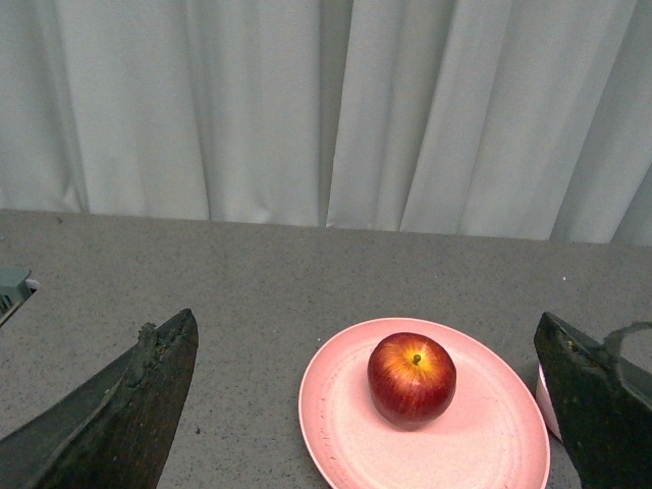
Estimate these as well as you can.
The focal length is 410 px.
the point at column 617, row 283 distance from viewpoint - 61.7 cm
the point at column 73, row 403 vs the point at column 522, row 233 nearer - the point at column 73, row 403
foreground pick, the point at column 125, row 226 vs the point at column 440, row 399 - the point at column 440, row 399
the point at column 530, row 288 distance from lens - 59.2 cm
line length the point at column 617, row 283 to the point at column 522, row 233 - 16.2 cm
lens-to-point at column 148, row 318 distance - 49.4 cm
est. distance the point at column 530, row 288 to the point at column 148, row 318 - 52.6 cm
